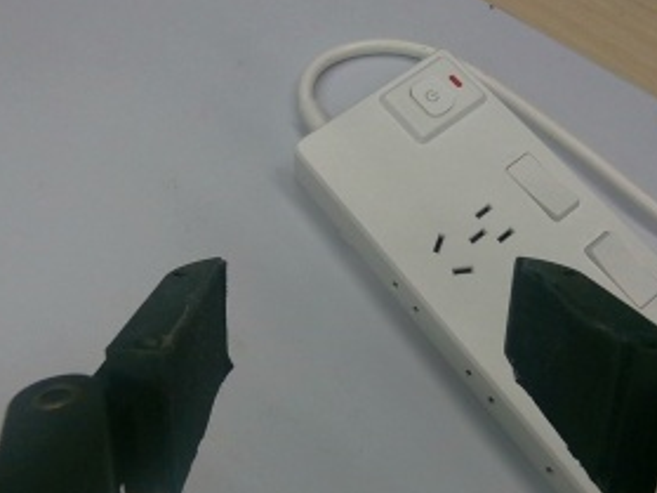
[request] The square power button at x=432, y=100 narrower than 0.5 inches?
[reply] nope
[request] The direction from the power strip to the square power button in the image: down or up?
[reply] up
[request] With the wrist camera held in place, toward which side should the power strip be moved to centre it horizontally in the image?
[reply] left
